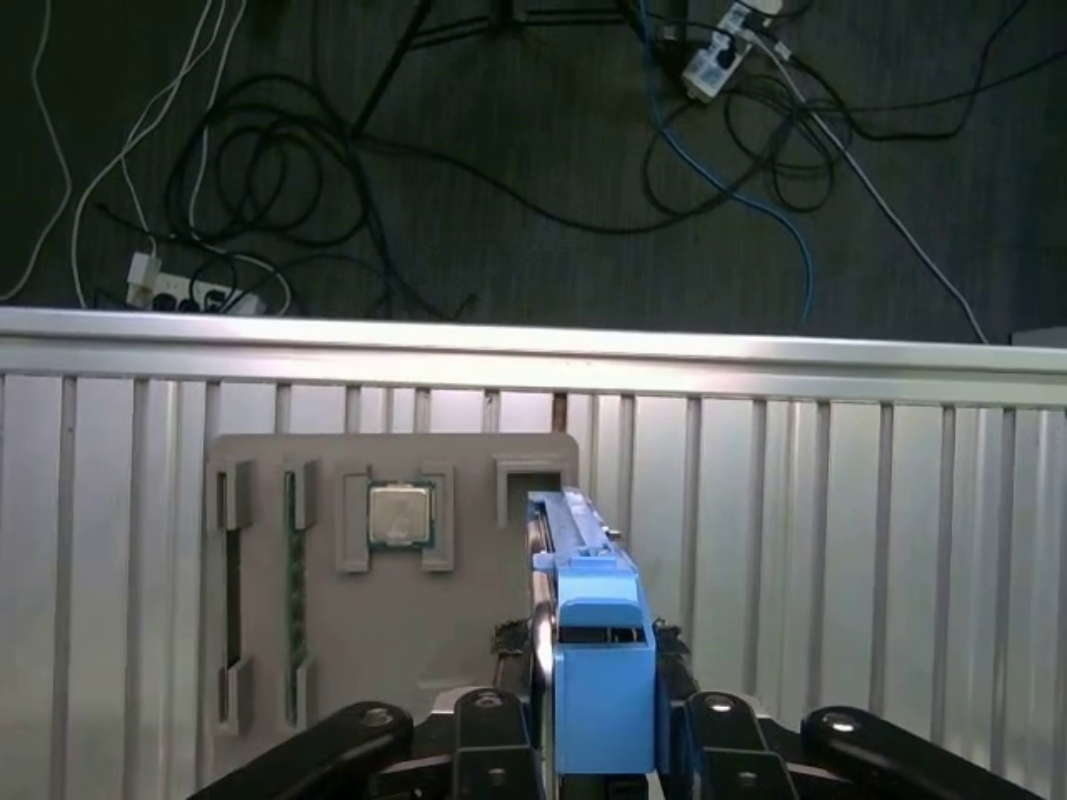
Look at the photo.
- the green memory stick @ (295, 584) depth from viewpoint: 35.5 centimeters.
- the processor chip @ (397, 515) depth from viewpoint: 36.0 centimeters.
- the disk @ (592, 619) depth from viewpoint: 13.3 centimeters.
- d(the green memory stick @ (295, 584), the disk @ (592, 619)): 26.8 centimeters.
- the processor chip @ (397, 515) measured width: 3.5 centimeters.
